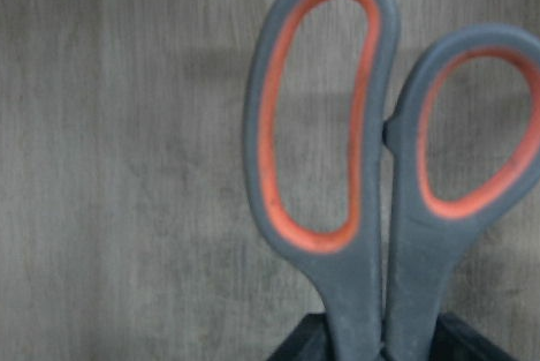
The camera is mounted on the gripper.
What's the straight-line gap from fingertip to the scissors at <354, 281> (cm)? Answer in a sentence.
The Euclidean distance from the gripper fingertips to the scissors at <354, 281> is 4 centimeters.
